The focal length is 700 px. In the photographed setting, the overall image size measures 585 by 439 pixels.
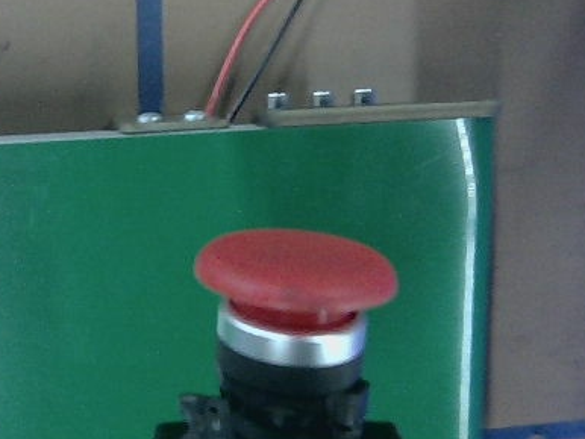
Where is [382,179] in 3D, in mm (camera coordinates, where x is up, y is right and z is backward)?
(13, 29, -235)

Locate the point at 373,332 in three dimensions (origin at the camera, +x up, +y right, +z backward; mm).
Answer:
(-39, 27, -245)

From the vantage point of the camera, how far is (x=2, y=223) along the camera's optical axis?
8.16 inches

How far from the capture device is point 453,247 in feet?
0.809

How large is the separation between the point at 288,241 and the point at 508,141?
19.4cm

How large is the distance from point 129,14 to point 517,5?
16.4 cm

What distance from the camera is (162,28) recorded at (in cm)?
27.5

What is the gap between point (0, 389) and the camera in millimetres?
216

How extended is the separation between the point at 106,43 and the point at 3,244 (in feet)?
0.330

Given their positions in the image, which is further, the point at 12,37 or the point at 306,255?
the point at 12,37

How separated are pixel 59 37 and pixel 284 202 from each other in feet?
0.380

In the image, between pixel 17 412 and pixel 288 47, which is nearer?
pixel 17 412

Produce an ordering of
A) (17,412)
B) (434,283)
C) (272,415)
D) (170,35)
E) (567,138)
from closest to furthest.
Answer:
(272,415)
(17,412)
(434,283)
(170,35)
(567,138)

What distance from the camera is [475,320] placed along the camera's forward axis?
0.255 meters

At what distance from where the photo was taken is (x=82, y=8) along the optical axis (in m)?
0.267

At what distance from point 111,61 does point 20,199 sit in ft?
0.286

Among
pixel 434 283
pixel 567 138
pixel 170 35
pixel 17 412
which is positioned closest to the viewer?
pixel 17 412

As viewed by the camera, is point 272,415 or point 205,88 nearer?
point 272,415

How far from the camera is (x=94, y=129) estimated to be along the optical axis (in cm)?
27.6

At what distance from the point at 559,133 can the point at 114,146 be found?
208 mm

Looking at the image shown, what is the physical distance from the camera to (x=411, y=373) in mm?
251

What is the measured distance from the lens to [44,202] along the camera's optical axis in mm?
209

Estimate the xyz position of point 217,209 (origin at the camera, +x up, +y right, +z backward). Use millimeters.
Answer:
(3, -24, -223)
